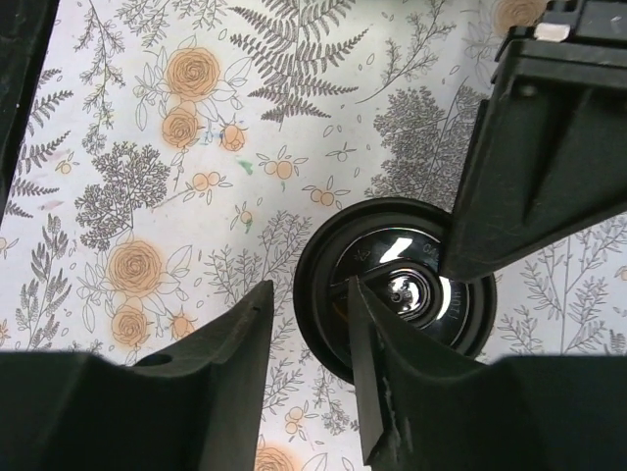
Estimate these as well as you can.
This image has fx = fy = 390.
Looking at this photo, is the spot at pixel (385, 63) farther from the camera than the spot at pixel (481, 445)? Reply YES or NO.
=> YES
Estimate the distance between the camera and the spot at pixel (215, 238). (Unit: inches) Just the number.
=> 10.8
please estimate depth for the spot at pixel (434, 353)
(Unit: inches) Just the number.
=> 3.1
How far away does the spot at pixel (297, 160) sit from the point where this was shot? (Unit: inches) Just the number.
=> 10.7
